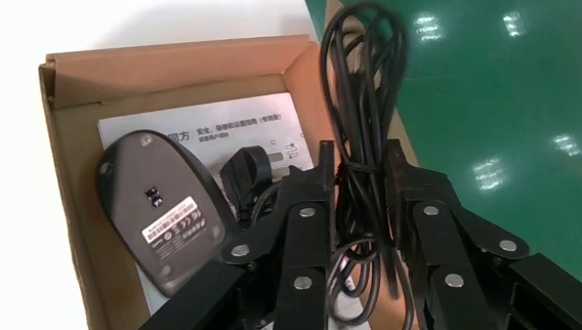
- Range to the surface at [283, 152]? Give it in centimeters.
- about 35.1 centimeters
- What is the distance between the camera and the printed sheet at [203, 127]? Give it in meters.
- about 0.328 meters
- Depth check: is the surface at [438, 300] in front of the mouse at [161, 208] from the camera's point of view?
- yes
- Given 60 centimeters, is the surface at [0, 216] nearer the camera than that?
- yes
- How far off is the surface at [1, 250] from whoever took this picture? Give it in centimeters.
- about 26.2 centimeters
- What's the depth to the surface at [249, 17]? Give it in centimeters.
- about 38.2 centimeters
